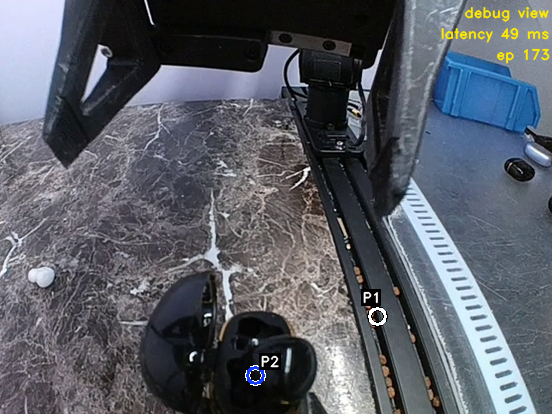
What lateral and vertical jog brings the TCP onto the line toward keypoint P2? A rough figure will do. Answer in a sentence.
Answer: Correction is 0 centimeters to the left and 3 centimeters up.
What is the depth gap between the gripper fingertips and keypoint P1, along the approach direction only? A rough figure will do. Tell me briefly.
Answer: 14 centimeters.
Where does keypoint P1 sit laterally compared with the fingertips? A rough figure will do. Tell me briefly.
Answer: Roughly 10 centimeters to the right.
